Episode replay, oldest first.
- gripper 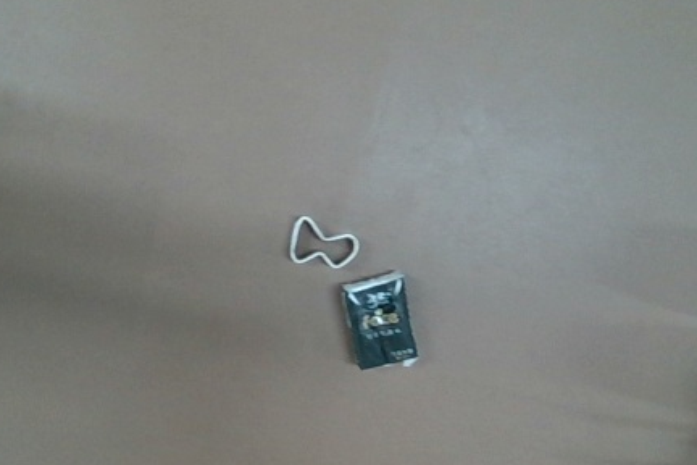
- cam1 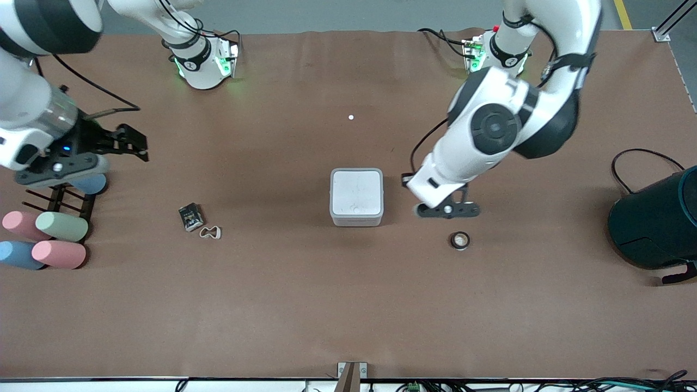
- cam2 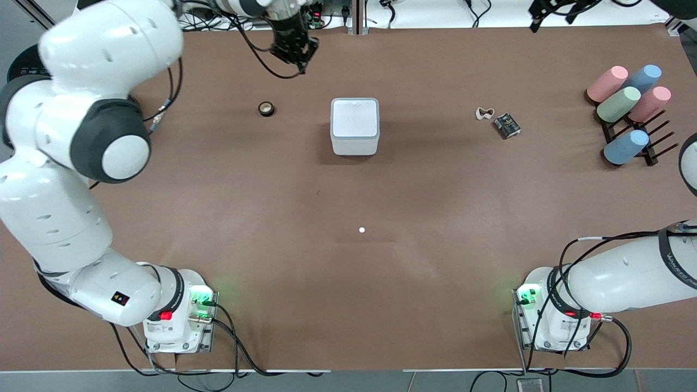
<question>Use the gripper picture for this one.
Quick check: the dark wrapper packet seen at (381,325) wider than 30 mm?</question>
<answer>Yes</answer>
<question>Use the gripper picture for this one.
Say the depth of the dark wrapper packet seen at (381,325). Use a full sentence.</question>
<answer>The dark wrapper packet seen at (381,325) is at a depth of 524 mm.</answer>
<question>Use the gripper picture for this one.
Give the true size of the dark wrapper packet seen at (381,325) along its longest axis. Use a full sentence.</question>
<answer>The physical length of the dark wrapper packet seen at (381,325) comes to roughly 75 mm.</answer>
